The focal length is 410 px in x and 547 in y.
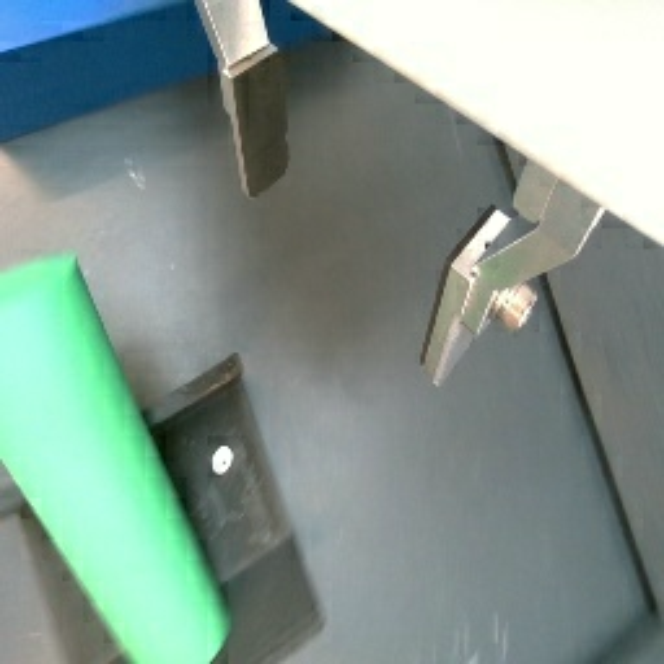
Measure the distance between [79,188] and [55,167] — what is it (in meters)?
0.015

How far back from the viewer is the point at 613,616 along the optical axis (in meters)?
0.269

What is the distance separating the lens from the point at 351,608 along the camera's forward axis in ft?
0.768

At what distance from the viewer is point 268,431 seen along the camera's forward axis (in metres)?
0.234

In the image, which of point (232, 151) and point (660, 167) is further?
point (232, 151)

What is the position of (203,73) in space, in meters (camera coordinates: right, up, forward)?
(-0.074, 0.118, 0.246)

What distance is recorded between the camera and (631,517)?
0.878ft

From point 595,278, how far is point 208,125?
10.03 inches

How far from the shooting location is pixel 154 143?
9.29 inches

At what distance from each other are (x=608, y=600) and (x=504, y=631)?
79mm

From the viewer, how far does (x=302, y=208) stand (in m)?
0.251

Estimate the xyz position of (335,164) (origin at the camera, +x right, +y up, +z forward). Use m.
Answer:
(0.007, 0.080, 0.259)

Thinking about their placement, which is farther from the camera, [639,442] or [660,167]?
[639,442]

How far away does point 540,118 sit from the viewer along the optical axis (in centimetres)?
7.0

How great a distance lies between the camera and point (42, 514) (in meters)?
0.137

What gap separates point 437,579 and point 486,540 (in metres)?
0.038

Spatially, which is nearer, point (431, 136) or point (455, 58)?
point (455, 58)

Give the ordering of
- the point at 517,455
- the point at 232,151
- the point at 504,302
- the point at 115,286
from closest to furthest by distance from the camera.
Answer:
the point at 504,302 < the point at 115,286 < the point at 232,151 < the point at 517,455

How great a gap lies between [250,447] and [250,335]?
0.158 feet

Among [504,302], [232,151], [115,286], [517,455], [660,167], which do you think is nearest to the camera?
[660,167]

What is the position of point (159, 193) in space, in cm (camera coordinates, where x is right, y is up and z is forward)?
(-9.6, 6.0, 23.4)

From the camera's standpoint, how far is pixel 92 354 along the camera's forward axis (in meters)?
0.126

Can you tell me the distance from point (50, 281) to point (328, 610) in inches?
7.61
